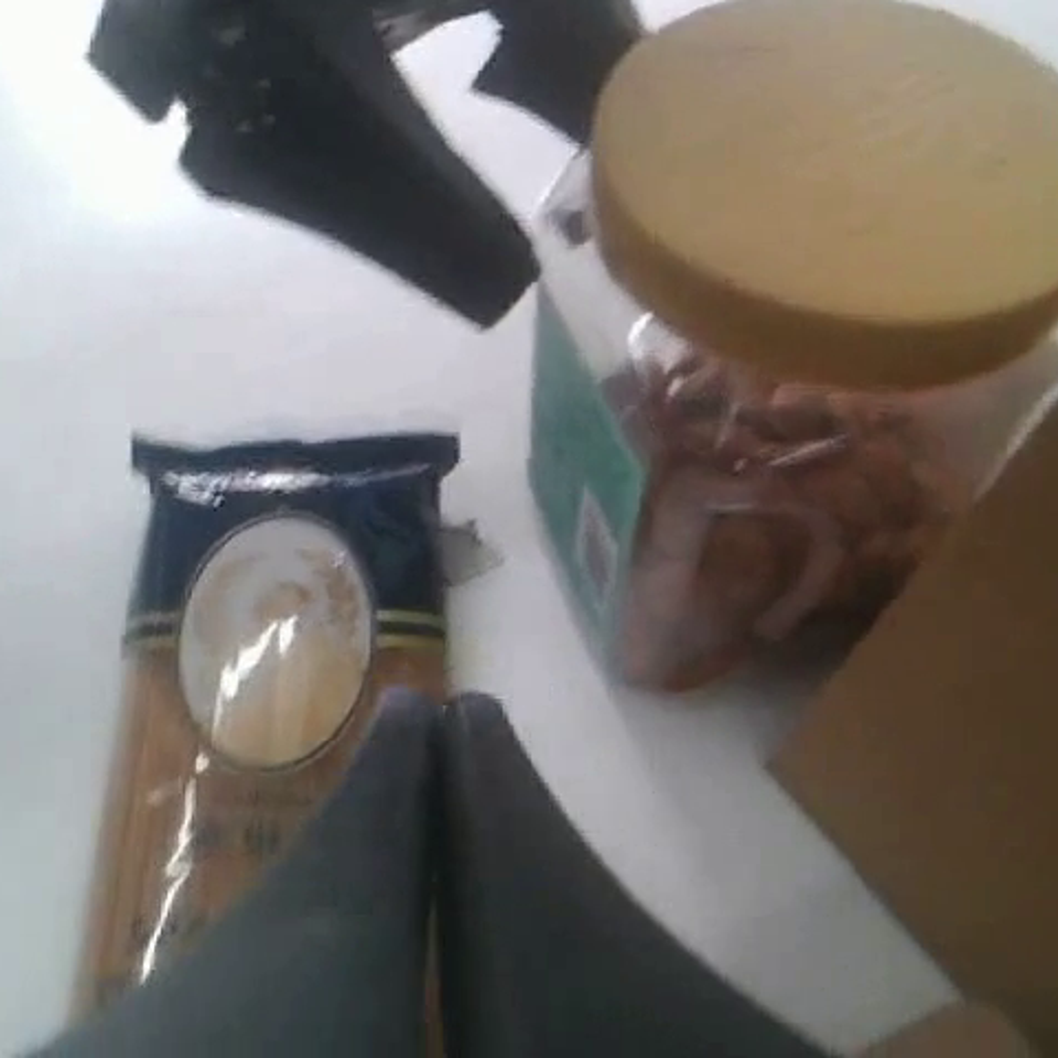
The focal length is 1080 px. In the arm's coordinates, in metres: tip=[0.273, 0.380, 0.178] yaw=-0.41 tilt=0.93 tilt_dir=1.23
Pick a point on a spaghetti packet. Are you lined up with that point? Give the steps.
Spaghetti packet: pixel (278, 640)
Spot straight below the gripper: (484, 996)
Offset right in the picture ≈ -0.051 m
Offset up in the picture ≈ 0.080 m
Picture right, in the arm's axes = (cos(yaw), sin(yaw)) = (cos(-0.41), sin(-0.41)) = (0.917, -0.399)
Picture up, in the arm's axes = (-sin(yaw), cos(yaw)) = (0.399, 0.917)
Move = offset right · picture right + offset up · picture up = -0.051 · (0.917, -0.399) + 0.080 · (0.399, 0.917) = (-0.015, 0.094) m
Goal = tip + move = (0.273, 0.380) + (-0.015, 0.094) = (0.258, 0.474) m
Distance to move = √((-0.015)² + 0.094²) = 0.095 m
Lined up (within 0.02 m)? 0.095 ≥ 0.02, so no
